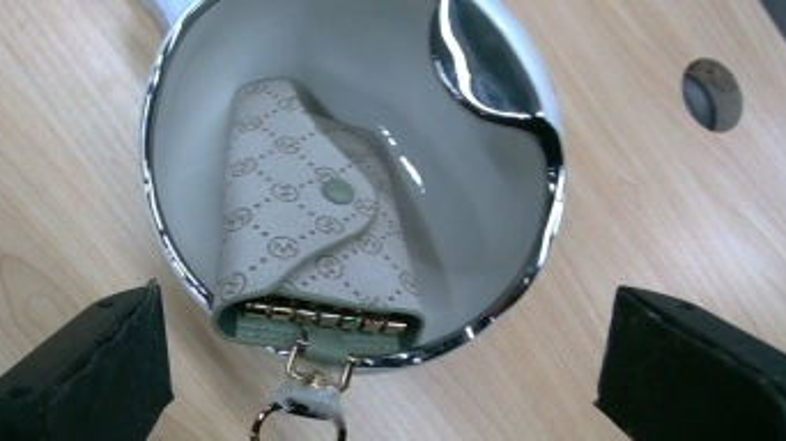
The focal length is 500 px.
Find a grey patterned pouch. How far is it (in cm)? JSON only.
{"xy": [316, 274], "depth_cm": 14.2}
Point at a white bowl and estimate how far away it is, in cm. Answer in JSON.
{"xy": [469, 65], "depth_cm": 13.0}
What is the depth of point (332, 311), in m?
0.144
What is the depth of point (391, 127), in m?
0.196
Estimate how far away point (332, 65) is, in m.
0.190
